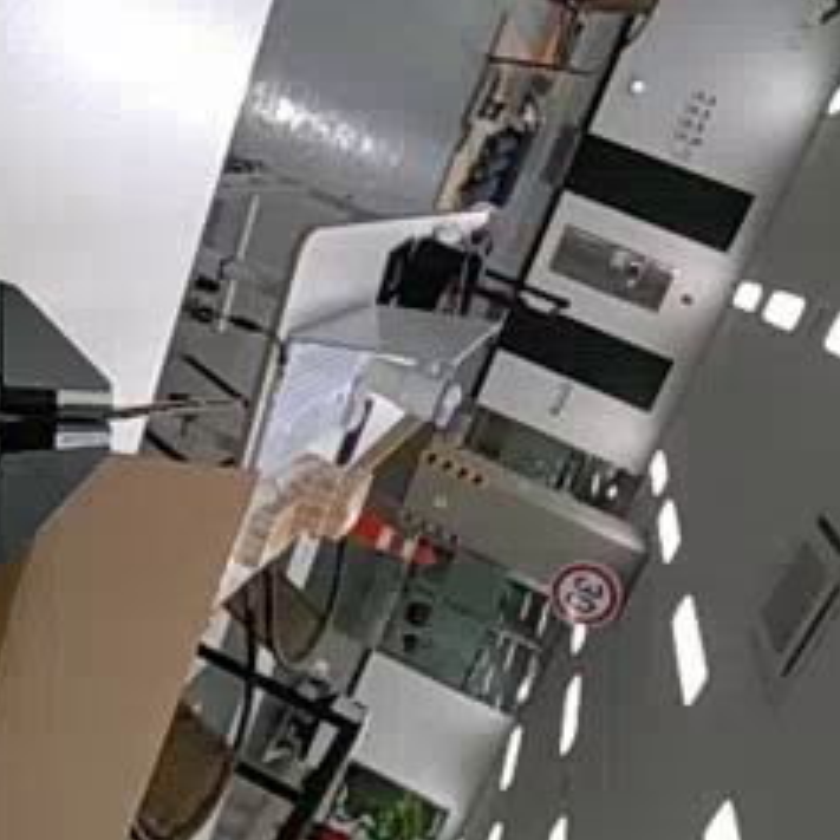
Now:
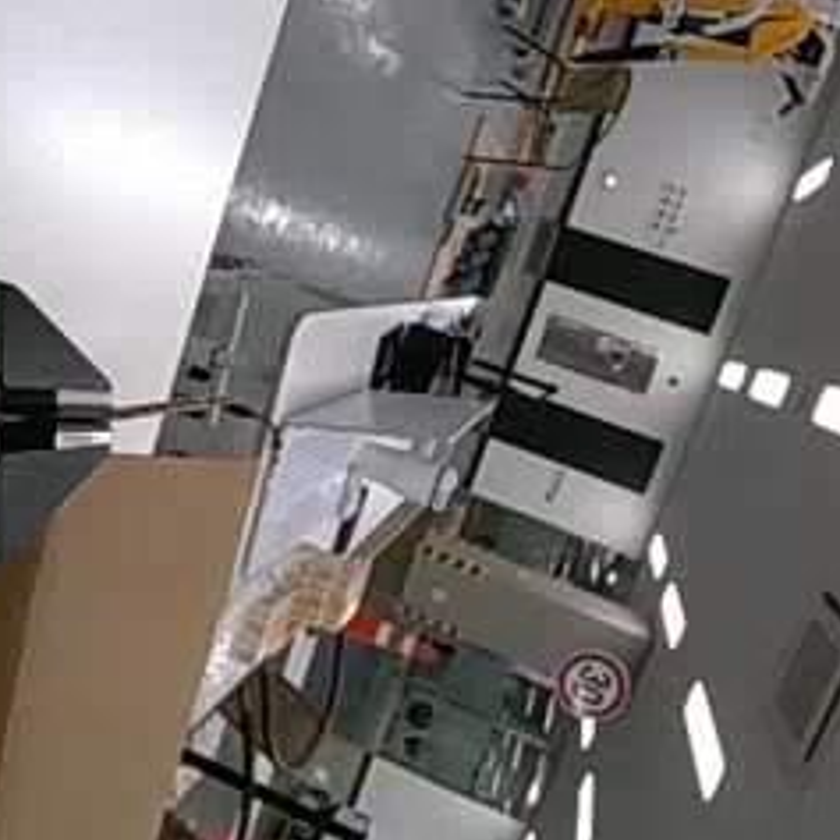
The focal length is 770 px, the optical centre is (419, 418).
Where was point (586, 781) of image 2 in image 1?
[574, 682]
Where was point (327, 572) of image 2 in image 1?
[330, 483]
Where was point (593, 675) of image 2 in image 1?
[586, 585]
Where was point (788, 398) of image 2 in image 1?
[802, 322]
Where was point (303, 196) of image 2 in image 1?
[316, 96]
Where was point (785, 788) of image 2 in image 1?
[762, 698]
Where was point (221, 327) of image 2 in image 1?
[229, 236]
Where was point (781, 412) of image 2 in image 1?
[793, 336]
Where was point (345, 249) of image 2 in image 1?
[358, 152]
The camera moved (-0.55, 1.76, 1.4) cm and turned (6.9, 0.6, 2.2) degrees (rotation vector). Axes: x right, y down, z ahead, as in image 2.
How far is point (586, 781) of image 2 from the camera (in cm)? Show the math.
Same point in image 1: (574, 682)
Lens distortion: small
Corrected for the turn = (574, 682) rotated by (-6.9, -0.6, -2.2) degrees = (586, 783)
Shift in y = 783 - 781 = 2 px, too small to triangulate
Depth ≈ 822.8 cm
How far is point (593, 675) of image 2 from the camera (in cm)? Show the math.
Same point in image 1: (586, 585)
Lens distortion: small
Corrected for the turn = (586, 585) rotated by (-6.9, -0.6, -2.2) degrees = (591, 678)
Shift in y = 678 - 675 = 3 px, too small to triangulate
Depth ≈ 484.4 cm
